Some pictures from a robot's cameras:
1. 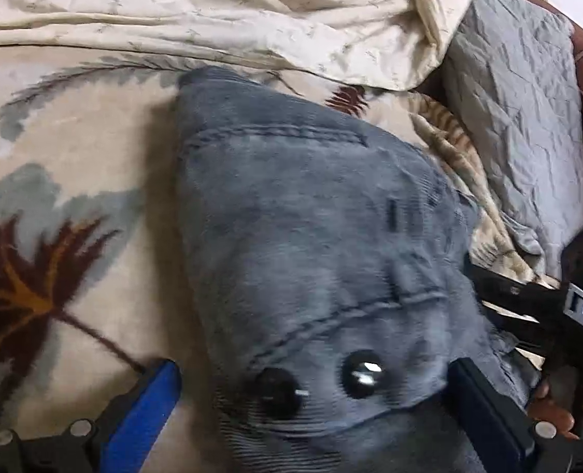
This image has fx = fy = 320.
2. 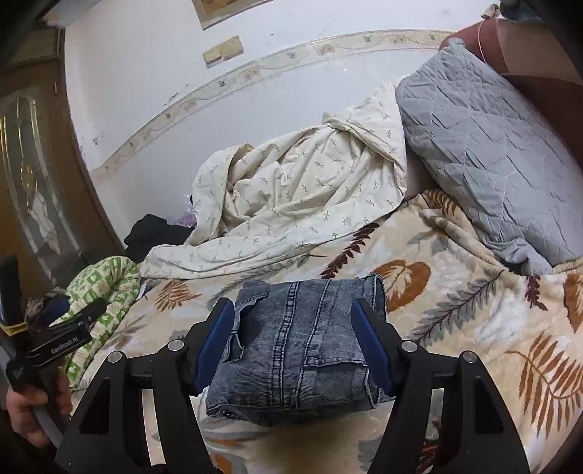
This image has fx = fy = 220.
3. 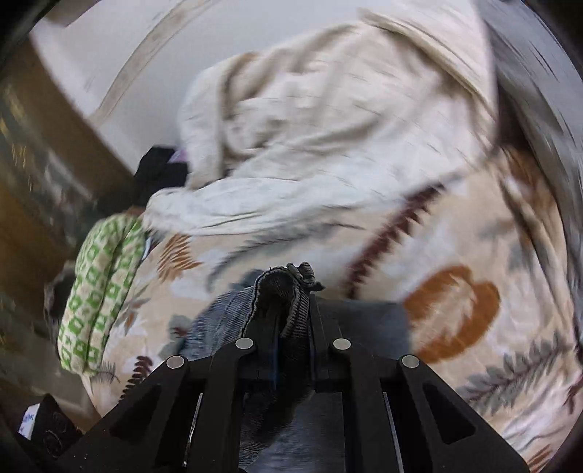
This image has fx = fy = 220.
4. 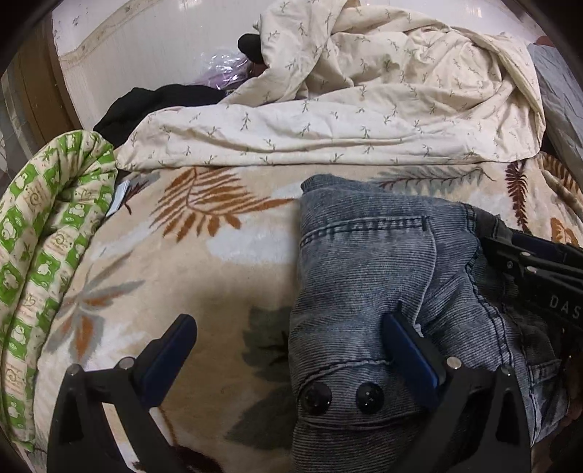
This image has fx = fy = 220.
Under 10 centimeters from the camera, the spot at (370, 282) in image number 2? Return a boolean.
false

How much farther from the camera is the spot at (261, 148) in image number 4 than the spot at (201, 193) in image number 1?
13.6 centimeters

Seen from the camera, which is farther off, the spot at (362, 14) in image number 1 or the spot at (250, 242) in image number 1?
the spot at (362, 14) in image number 1

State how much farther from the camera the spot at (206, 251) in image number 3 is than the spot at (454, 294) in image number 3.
roughly 22.0 centimeters

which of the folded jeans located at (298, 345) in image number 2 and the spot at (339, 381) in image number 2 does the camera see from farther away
the folded jeans located at (298, 345) in image number 2

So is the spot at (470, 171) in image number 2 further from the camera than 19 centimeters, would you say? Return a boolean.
true

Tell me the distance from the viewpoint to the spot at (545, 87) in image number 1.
roughly 41.7 centimeters

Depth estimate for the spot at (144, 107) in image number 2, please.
roughly 76.5 centimeters

